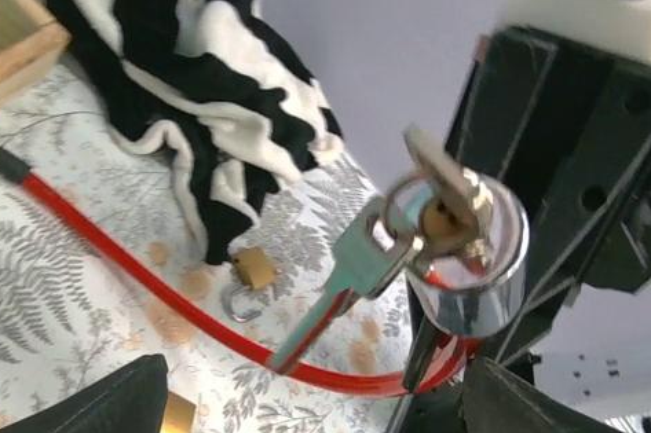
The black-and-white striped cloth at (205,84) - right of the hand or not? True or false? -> False
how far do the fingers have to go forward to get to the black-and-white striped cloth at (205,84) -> 36.2 centimeters
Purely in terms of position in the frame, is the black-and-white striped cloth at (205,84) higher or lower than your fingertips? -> Higher
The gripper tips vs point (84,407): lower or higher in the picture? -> Higher
